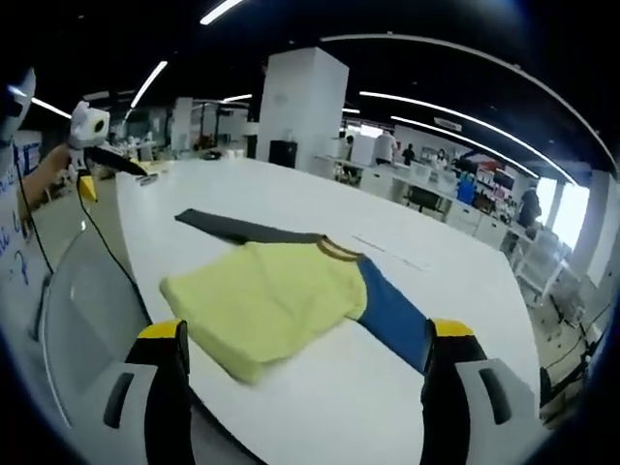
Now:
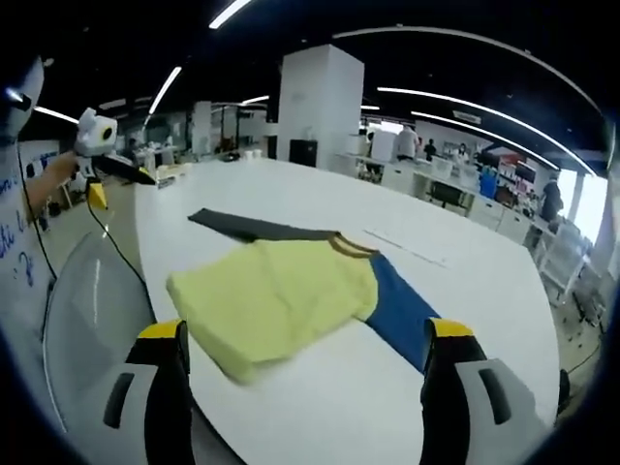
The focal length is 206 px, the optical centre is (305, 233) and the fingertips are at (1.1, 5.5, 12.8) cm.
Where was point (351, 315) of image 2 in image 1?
[343, 315]
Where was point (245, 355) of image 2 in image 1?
[248, 355]
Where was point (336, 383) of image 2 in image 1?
[337, 380]
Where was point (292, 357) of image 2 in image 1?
[292, 357]
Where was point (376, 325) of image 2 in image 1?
[368, 325]
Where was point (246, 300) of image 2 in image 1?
[243, 303]
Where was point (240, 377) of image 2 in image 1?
[245, 377]
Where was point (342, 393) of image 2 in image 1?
[344, 389]
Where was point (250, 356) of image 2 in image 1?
[253, 357]
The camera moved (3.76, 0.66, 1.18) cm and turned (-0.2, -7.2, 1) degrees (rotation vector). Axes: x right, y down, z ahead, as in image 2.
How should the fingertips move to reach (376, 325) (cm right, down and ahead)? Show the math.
Match in image 1: (368, 325)
Lens distortion: large, but it mostly cancels out here
With the camera's turn undone = (368, 325) rotated by (0.2, 7.2, -1) degrees = (399, 327)
Parallax in x = 399 - 376 = 23 px
Pixels from centre = 399 - 305 = 94 px
Depth = (focal length * move right - pixels from centre * move ahead) / parallax = (206 * 3.76 - 94 * 1.18) / 23 = (774.56 - 110.92) / 23 = 663.64 / 23 = 28.9 cm
Right of the camera ~ 11.2 cm
Down from the camera ~ 14.7 cm
Offset = (right, down, depth) - fingertips = (11.2, 14.7, 28.9) - (1.1, 5.5, 12.8) = (10.1, 9.2, 16.1) cm
Is that point where the fingertips would close? no
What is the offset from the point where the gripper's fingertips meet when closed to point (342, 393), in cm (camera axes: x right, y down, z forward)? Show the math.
Match in image 1: (344, 389)
Lens distortion: too large to triangulate
Estimated depth ~ 19.9 cm
Right of the camera ~ 4.6 cm
Down from the camera ~ 20.4 cm
Offset = (right, down, depth) - fingertips = (4.6, 20.4, 19.9) - (1.1, 5.5, 12.8) = (3.5, 14.9, 7.1) cm
Is that point where the fingertips would close? no
